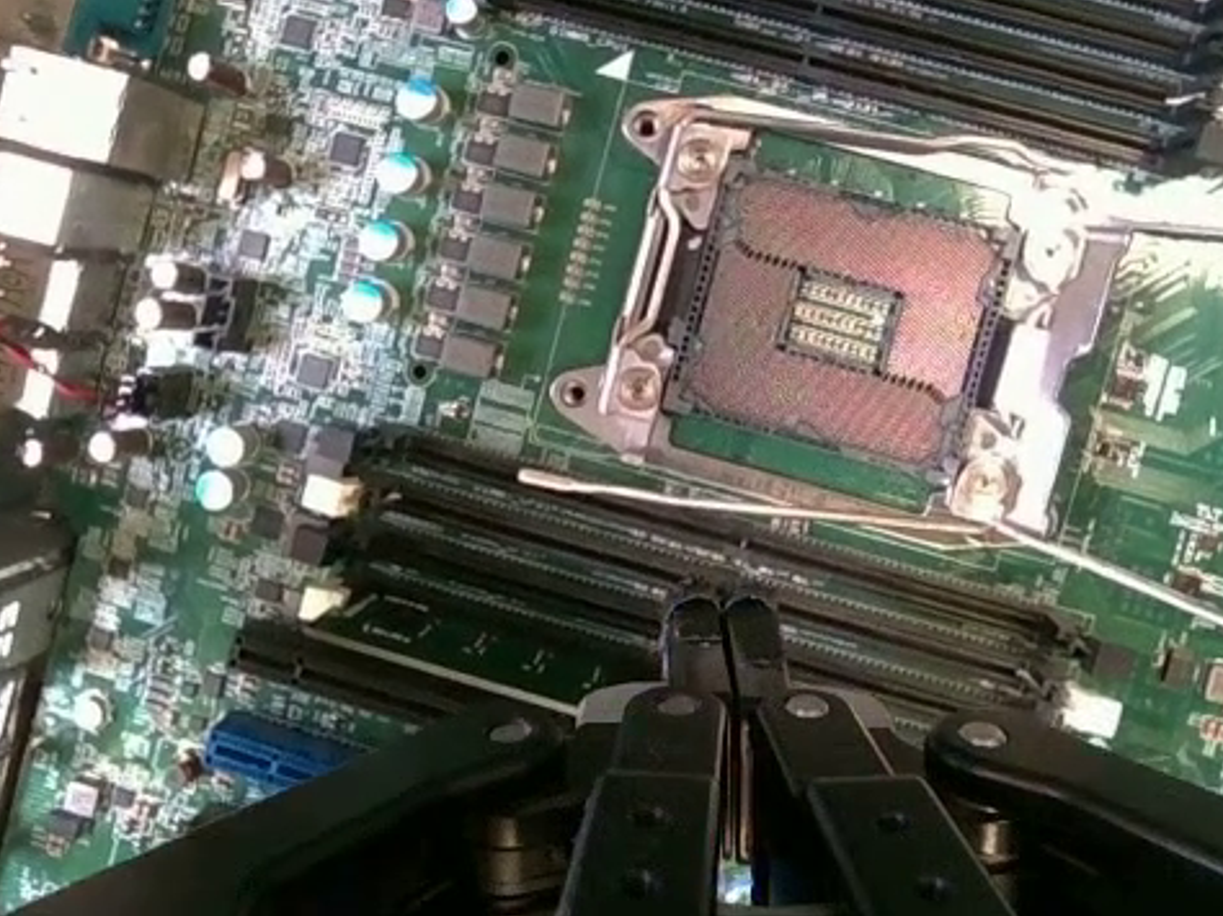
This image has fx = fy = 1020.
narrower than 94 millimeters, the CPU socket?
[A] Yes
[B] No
A
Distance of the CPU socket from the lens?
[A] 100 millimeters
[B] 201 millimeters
B
